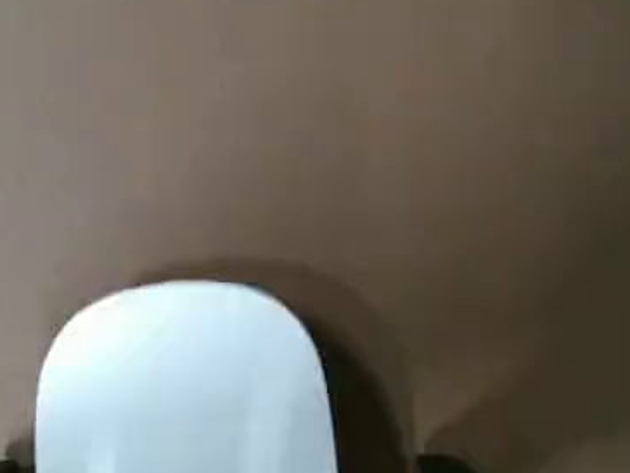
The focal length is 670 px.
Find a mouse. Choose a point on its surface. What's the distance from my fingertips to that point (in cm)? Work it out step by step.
Where the fingertips would meet: pixel (223, 465), depth ≈ 15.6 cm
Mouse: pixel (186, 468), depth ≈ 12.7 cm
Forward = object depth - fingertip depth = 12.7 - 15.6 = -2.9 cm
Right of the fingertips ≈ -0.6 cm
Down from the fingertips ≈ -0.9 cm
Straight-line distance = sqrt(forward^2 + right^2 + down^2) = sqrt((-2.9)^2 + (-0.6)^2 + (-0.9)^2) = 3.1 cm
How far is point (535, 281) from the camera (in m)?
0.141
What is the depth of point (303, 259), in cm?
14.1
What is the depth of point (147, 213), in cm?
13.9
